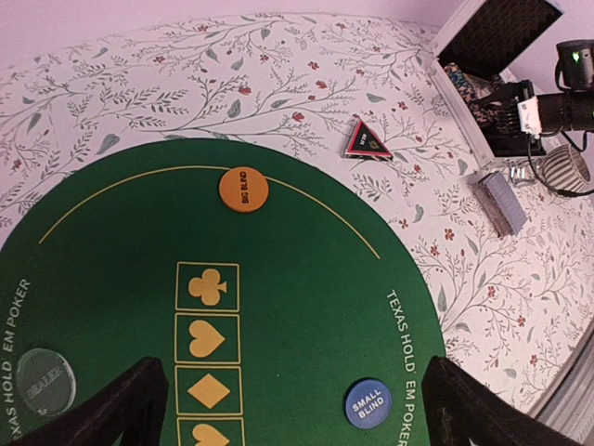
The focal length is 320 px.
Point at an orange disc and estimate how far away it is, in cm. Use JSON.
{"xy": [242, 186], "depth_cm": 30.6}
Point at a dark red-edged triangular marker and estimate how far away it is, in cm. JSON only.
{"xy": [364, 144], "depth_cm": 36.1}
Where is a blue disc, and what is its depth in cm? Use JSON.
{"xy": [368, 403], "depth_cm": 25.2}
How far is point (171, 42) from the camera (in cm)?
37.0
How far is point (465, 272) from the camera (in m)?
0.341
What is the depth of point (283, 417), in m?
0.235
